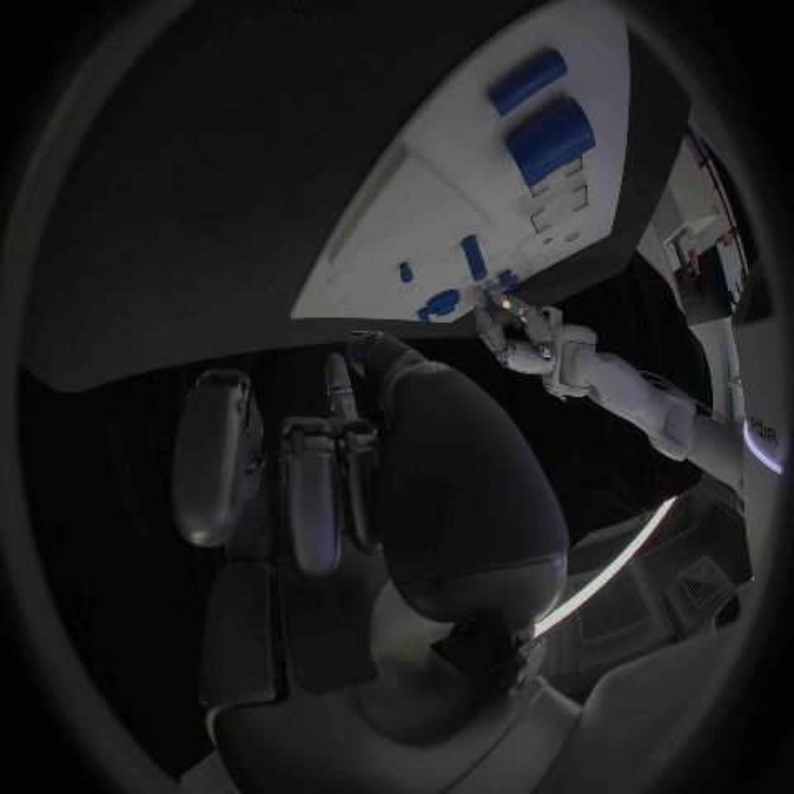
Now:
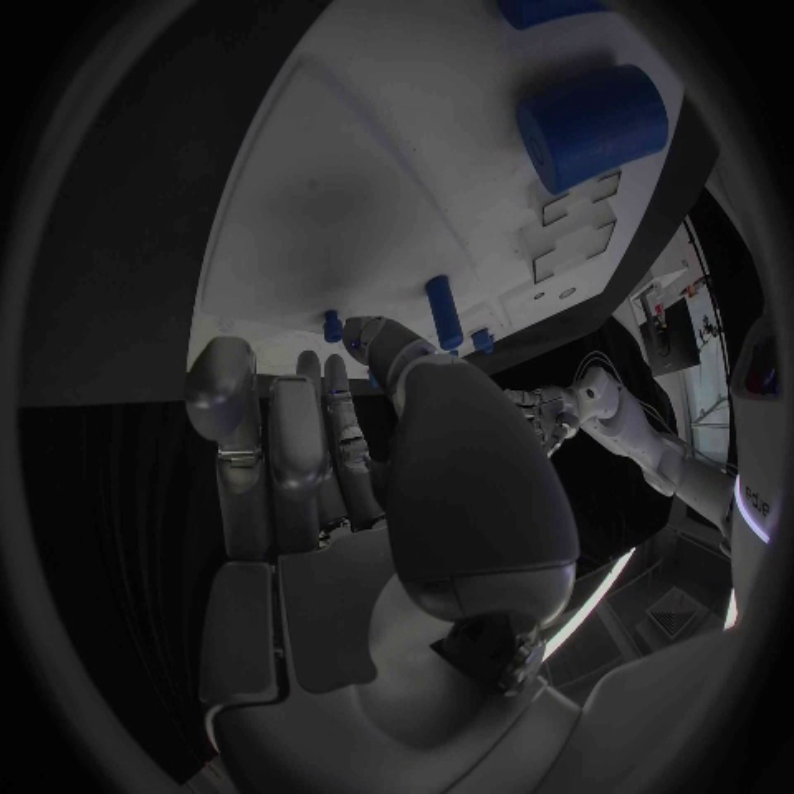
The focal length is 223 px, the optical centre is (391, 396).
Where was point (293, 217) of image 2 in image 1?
[395, 214]
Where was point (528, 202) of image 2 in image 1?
[522, 184]
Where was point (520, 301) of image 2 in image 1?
[532, 246]
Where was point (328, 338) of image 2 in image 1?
[403, 280]
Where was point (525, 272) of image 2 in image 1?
[530, 225]
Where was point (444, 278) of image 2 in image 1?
[473, 237]
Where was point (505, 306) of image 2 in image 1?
[521, 251]
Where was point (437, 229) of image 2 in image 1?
[466, 210]
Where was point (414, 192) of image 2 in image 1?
[453, 196]
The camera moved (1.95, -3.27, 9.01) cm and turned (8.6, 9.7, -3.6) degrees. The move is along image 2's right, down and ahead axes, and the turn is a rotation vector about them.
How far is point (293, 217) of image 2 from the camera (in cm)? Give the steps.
Match in image 1: (395, 214)
Lens distortion: too large to triangulate
Estimated depth: about 6.9 cm
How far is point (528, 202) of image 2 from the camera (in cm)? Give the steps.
Match in image 1: (522, 184)
Lens distortion: too large to triangulate
Estimated depth: about 9.9 cm
